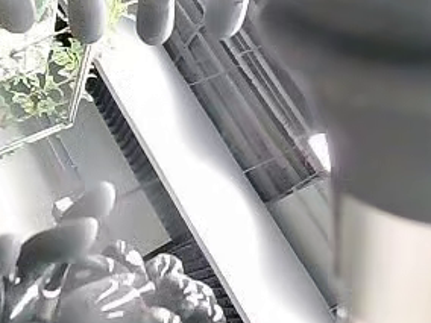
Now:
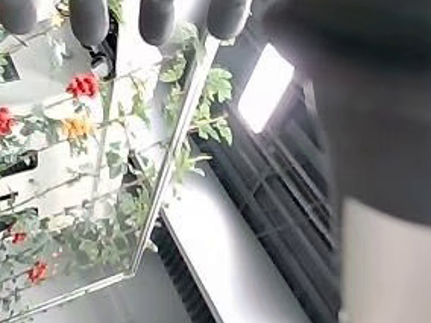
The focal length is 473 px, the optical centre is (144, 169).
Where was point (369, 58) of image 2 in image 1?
on the gripper
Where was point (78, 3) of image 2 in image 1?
on the gripper
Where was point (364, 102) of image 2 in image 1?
on the gripper
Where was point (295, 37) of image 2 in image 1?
on the gripper
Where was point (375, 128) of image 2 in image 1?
on the gripper
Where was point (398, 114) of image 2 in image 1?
on the gripper
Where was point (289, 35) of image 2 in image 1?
on the gripper
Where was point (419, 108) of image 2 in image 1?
on the gripper
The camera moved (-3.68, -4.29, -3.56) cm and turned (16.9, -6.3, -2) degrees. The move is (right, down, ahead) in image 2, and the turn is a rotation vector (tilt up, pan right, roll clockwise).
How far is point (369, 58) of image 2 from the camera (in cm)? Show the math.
In image 1: it moves with the camera, so can't triangulate
Depth by eye ≈ 6.0 cm
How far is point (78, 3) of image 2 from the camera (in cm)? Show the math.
In image 1: it moves with the camera, so can't triangulate
Depth by eye ≈ 17.9 cm
